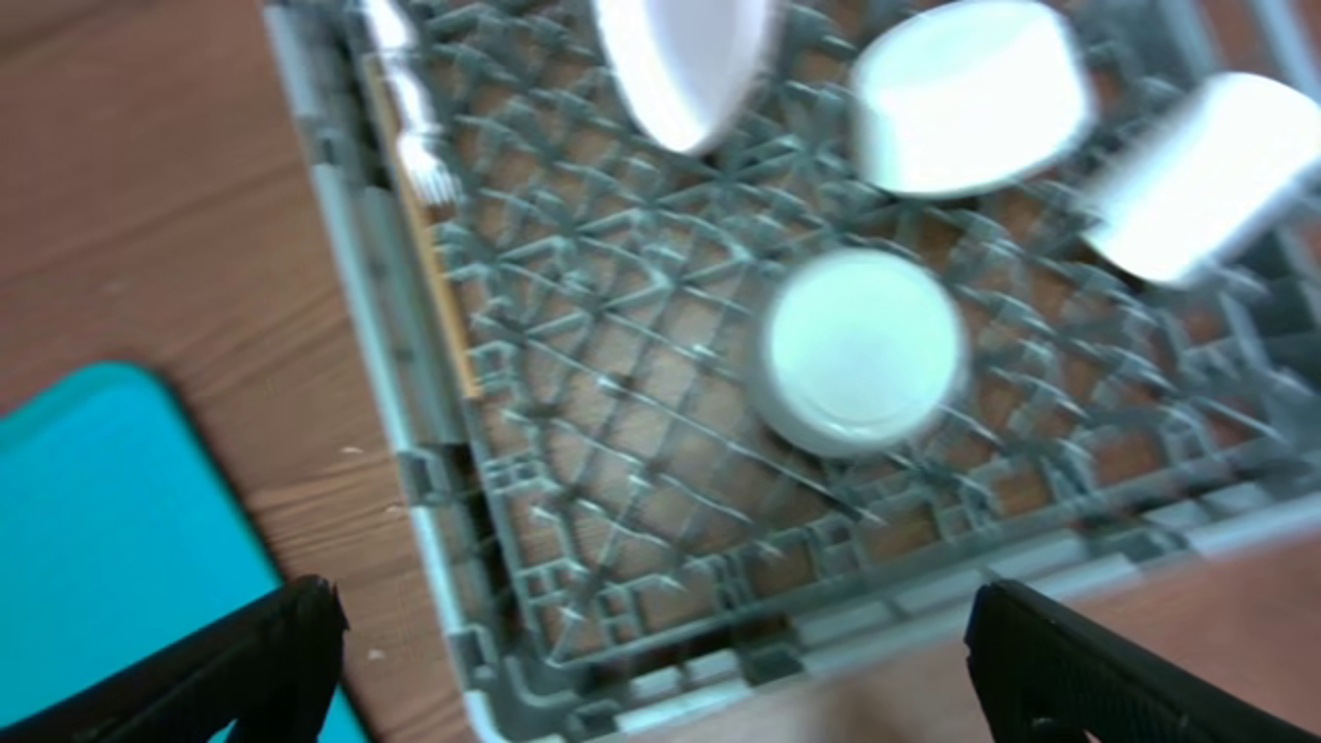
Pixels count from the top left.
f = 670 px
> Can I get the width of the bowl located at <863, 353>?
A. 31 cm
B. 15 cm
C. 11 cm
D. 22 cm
C.
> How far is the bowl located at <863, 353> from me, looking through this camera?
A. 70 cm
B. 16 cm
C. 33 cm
C.
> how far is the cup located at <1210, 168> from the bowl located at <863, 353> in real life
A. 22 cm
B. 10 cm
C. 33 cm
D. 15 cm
A.
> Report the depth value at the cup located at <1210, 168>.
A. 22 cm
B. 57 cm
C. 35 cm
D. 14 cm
C.
